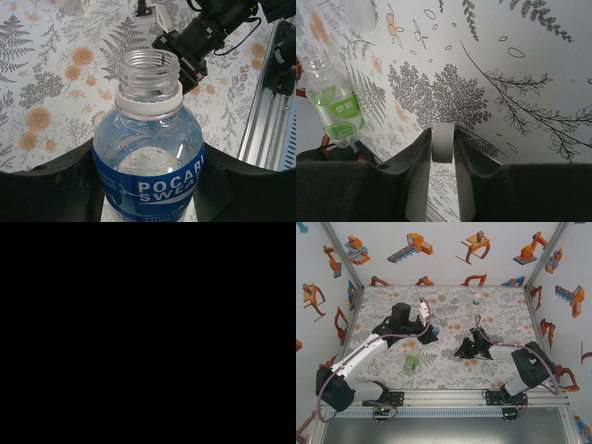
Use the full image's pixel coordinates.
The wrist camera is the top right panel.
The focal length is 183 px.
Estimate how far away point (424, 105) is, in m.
0.165
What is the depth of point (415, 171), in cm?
7.6
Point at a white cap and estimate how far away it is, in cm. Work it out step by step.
Location: (443, 148)
Edge pixels: (441, 162), (443, 123)
Size in the image = √((443 - 441)² + (162 - 123)²) = 39 px
Real size ≈ 3.0 cm
Distance from the camera = focal length · real size / size in the image = 183 · 3.0 / 39 = 14.1 cm
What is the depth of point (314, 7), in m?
0.250
